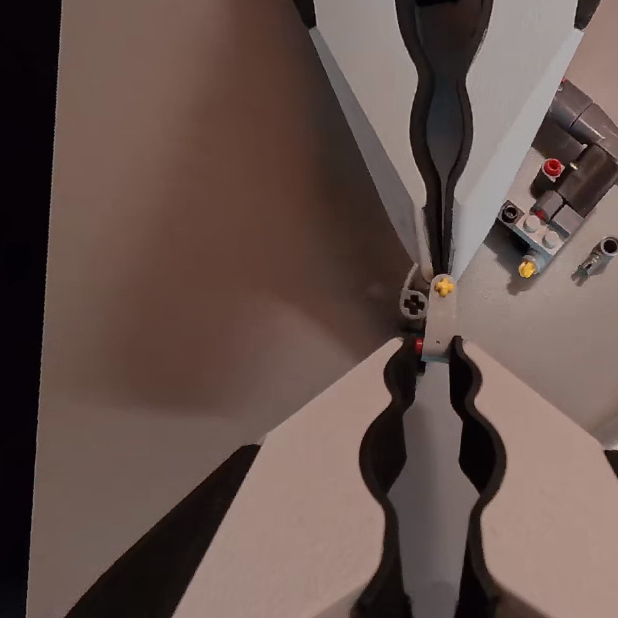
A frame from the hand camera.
### Please tell me the depth of point <78, 381> as seen from the camera.
[a] 18.7 cm
[b] 9.8 cm
a

### I'd like the distance from the camera to point <453, 535>.
[a] 3.9 cm
[b] 16.0 cm
[c] 7.9 cm
[d] 32.5 cm
b

### Could you tell me how far apart point <453, 535> and point <78, 381> really are?
[a] 7.7 cm
[b] 12.6 cm
b

### From the camera, how far is point <239, 560>?
[a] 7.3 cm
[b] 16.0 cm
a

### the depth at point <349, 11>?
[a] 12.9 cm
[b] 3.3 cm
[c] 6.6 cm
[d] 25.5 cm
a

### Point <299, 174> is how far from point <349, 11>?
[a] 7.3 cm
[b] 15.0 cm
[c] 21.5 cm
[d] 10.5 cm
a

### Distance of point <105, 579> from the lens?
[a] 7.4 cm
[b] 16.3 cm
a

### What's the as-the-crow-flies distance from point <105, 579> to point <239, 560>? Measure in centimeters.
1.7 cm

